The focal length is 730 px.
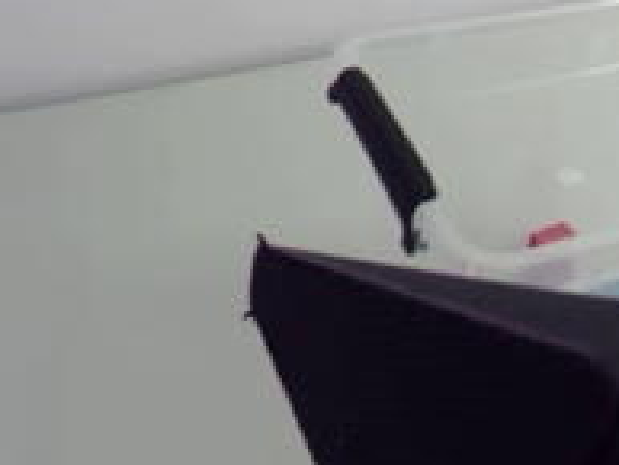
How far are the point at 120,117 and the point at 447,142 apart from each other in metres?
0.303

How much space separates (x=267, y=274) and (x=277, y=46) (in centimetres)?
65.3

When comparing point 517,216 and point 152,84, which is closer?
point 517,216

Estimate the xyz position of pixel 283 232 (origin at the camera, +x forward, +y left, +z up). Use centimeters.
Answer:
(53.9, 1.9, 0.0)

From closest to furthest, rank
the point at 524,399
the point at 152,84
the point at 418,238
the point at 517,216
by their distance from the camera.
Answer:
the point at 524,399 → the point at 418,238 → the point at 517,216 → the point at 152,84

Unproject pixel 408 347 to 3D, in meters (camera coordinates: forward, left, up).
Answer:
(0.079, -0.011, -0.013)

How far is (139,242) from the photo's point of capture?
0.527 meters

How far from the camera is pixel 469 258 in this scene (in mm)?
250

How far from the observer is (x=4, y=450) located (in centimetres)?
38.2

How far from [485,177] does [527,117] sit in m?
0.109

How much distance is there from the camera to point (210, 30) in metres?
0.696

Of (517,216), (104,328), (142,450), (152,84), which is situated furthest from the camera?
(152,84)

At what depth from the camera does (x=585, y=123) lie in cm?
64.8

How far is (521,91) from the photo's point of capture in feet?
2.265

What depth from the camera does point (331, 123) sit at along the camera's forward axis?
25.67 inches

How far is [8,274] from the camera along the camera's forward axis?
0.492 meters

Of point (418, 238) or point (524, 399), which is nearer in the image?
point (524, 399)

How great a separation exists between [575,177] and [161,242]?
0.344 m

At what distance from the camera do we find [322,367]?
9.6 cm

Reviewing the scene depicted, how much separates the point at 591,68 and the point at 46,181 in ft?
1.833

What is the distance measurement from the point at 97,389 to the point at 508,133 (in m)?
0.411

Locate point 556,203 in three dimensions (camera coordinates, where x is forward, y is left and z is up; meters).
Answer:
(0.563, -0.201, 0.013)

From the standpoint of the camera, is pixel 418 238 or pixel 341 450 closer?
pixel 341 450
